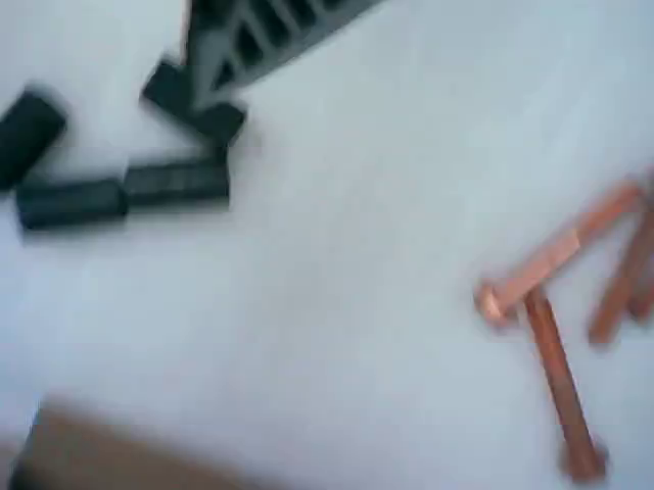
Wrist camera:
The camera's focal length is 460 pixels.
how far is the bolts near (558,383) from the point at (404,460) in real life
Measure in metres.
0.116
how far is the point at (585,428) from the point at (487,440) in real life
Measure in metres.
0.063
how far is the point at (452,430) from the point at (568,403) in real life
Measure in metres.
0.079
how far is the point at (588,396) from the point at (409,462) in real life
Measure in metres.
0.130
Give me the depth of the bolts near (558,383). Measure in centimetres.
31.3
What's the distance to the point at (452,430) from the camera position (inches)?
12.2
